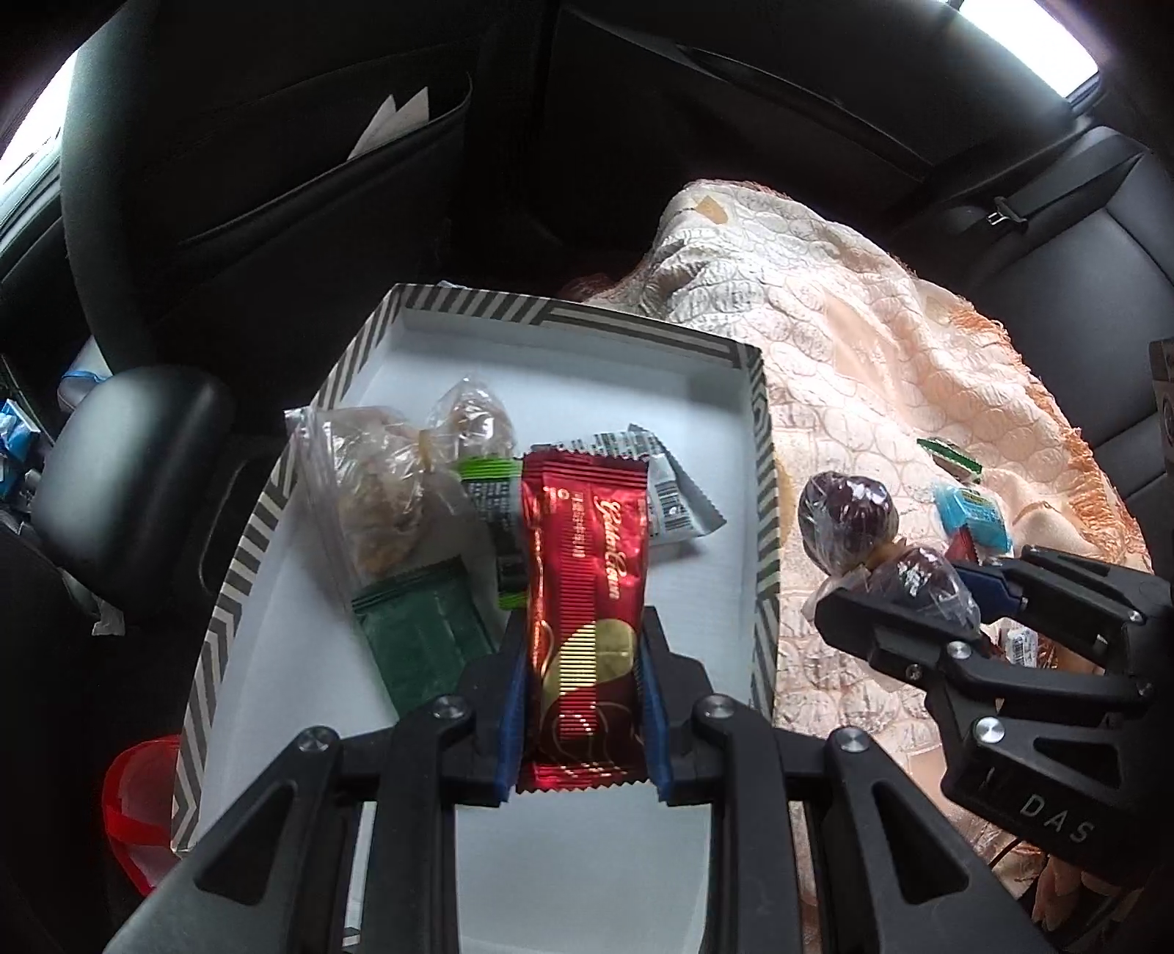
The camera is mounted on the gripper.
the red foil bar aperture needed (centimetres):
2.7
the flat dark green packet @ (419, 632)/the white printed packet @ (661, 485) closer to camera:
flat dark green packet
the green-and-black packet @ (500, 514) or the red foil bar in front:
red foil bar
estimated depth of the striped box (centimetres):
20.8
